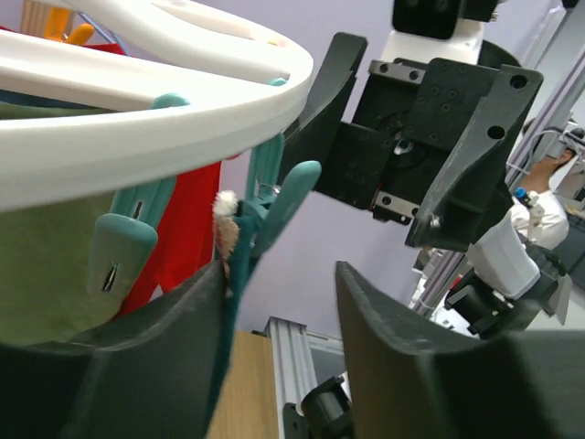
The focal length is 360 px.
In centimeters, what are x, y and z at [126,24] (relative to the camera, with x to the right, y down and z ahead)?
(-7.6, -9.0, 15.9)

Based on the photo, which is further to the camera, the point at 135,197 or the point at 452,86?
the point at 452,86

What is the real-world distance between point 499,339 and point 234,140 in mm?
85

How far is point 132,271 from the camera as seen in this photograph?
0.417ft

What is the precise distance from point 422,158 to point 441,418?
19.1 cm

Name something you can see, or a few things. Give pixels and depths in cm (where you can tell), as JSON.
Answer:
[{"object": "sock", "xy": [230, 274], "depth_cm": 13.2}, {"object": "clip", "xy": [274, 197]}]

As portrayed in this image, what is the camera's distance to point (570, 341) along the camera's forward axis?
0.033 metres

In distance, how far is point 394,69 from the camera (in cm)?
22.2

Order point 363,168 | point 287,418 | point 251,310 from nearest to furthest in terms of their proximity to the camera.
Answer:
1. point 363,168
2. point 287,418
3. point 251,310

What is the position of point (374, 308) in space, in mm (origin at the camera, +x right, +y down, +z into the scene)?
(21, 22, 92)

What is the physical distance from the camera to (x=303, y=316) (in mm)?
825

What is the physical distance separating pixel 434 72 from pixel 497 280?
331 mm

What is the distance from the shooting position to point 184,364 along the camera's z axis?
90 millimetres

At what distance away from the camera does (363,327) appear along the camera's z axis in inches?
3.31

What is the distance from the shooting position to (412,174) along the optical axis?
8.69 inches

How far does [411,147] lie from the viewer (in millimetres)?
219

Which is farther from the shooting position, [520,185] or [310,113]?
[520,185]

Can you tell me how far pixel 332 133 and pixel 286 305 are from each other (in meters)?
0.629
